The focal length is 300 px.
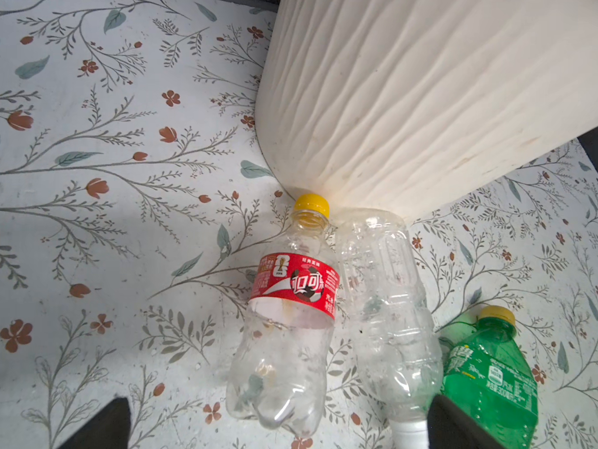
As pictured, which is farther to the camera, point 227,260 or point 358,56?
point 227,260

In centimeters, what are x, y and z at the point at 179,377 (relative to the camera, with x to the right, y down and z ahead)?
(-8.2, 9.7, 19.5)

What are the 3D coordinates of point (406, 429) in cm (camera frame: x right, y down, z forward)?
(7.3, 13.2, 20.6)

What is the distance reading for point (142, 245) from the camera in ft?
0.718

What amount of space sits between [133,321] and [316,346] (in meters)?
0.126

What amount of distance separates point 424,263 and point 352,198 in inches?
5.13

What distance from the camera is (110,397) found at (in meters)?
0.175

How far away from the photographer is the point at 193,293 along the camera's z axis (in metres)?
0.221

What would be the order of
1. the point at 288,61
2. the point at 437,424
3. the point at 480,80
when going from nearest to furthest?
the point at 437,424 < the point at 480,80 < the point at 288,61

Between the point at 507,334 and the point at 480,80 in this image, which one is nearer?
the point at 480,80

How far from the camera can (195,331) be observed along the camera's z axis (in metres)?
0.210

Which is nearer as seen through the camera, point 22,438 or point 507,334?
point 22,438

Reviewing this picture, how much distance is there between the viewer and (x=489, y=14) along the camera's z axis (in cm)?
13.2

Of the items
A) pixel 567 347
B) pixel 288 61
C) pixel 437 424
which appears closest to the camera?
pixel 437 424

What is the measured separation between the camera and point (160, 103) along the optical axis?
0.897ft

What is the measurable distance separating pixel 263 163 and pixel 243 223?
6.6 cm

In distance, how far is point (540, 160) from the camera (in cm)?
51.5

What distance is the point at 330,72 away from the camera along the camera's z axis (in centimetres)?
19.1

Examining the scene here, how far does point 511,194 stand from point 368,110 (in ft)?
1.170

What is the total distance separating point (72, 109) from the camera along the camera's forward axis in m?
0.238

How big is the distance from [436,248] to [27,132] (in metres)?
0.387

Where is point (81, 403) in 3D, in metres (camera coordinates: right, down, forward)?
(-0.132, 0.101, 0.168)
